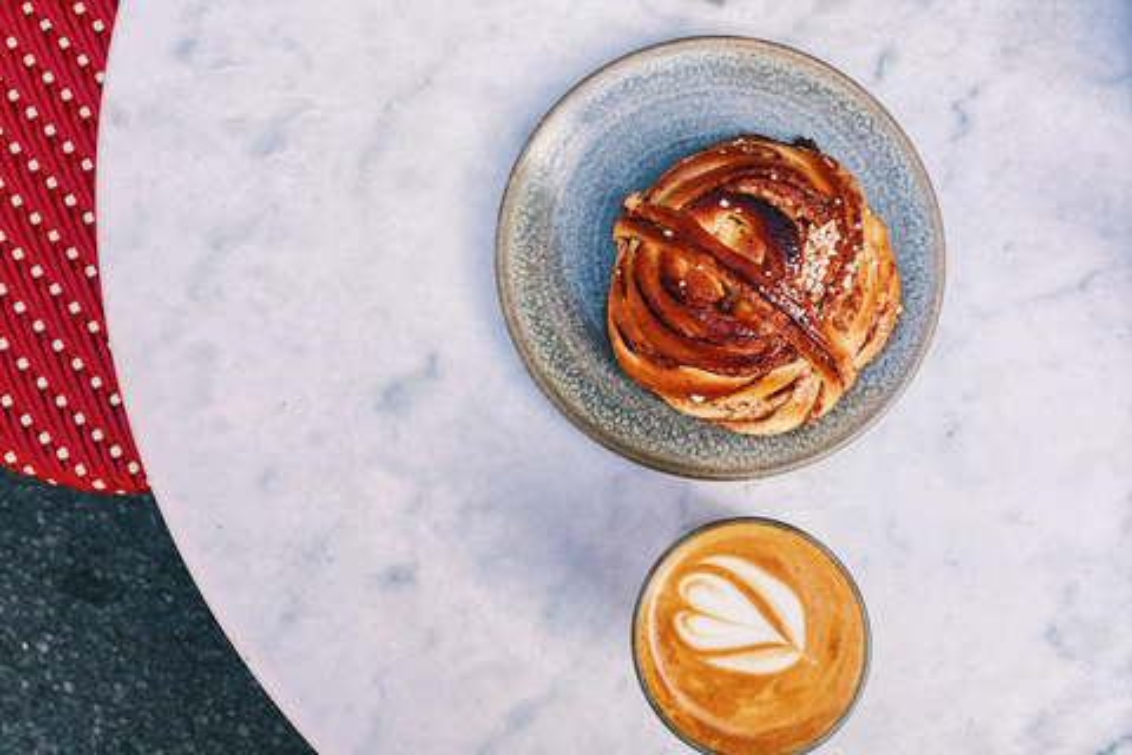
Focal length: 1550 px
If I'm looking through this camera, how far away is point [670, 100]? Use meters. Roughly 0.592 m
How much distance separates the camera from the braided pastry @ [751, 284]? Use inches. Roughly 21.1 in
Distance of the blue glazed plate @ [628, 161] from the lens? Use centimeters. Roughly 59.3 cm
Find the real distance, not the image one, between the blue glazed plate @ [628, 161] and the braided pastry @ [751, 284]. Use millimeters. Roughly 87 mm
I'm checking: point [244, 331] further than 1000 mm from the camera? Nope
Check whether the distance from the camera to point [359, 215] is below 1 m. Yep
